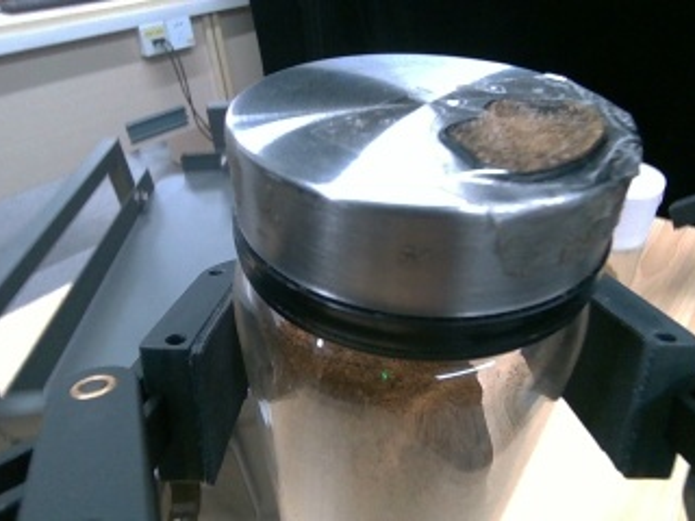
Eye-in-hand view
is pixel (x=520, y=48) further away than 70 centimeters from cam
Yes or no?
yes

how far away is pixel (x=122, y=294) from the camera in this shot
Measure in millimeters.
277 millimeters

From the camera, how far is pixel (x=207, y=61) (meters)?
1.54 meters

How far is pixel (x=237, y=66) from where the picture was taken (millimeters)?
1628 millimeters

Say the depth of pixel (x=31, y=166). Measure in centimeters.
131 centimeters

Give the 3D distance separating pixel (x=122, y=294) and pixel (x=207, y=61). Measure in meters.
1.47 meters

